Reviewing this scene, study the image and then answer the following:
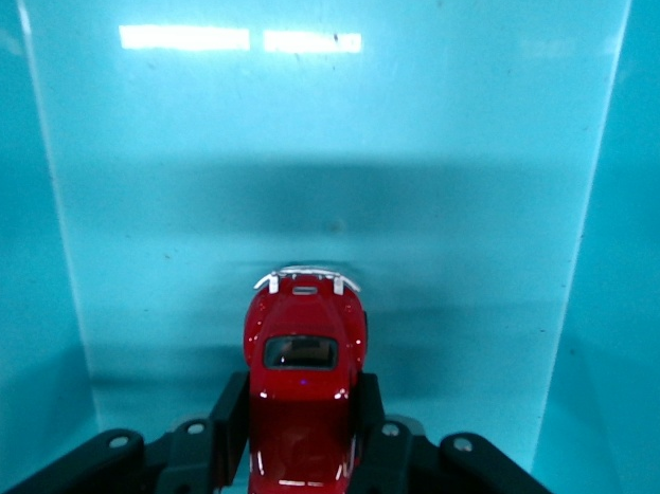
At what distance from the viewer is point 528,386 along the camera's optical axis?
0.20 metres

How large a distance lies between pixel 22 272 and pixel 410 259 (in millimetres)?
146

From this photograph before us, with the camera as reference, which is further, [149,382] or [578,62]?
[149,382]

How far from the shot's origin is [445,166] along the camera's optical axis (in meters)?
0.17

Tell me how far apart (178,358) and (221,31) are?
0.441 feet

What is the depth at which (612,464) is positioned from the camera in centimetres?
16.0

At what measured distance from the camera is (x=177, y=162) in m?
0.16

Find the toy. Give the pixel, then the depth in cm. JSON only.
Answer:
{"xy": [304, 348], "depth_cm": 13.8}

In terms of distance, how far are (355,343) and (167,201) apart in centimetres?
9.1

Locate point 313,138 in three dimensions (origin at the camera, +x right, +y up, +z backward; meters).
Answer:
(-0.007, 0.042, -0.159)

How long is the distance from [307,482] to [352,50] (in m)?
0.15

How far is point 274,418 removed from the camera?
5.19 inches

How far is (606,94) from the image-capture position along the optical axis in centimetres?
16.1

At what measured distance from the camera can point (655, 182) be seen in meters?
0.14

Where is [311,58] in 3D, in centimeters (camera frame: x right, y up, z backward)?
(-0.7, 7.0, -15.1)

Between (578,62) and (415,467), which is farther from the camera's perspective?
(578,62)

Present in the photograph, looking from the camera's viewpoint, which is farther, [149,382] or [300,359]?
[149,382]

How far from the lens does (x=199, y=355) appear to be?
0.596 feet
